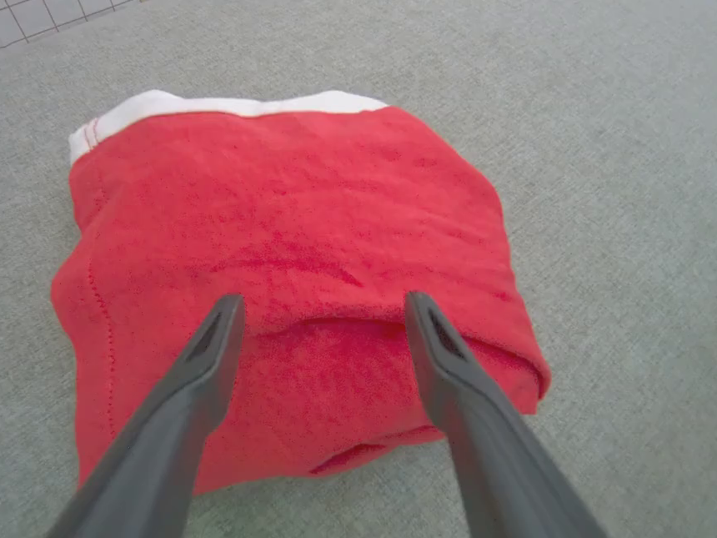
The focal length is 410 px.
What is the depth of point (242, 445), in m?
0.111
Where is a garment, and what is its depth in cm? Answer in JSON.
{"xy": [298, 203], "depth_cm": 12.3}
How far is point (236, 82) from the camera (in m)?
0.216
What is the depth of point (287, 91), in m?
0.215
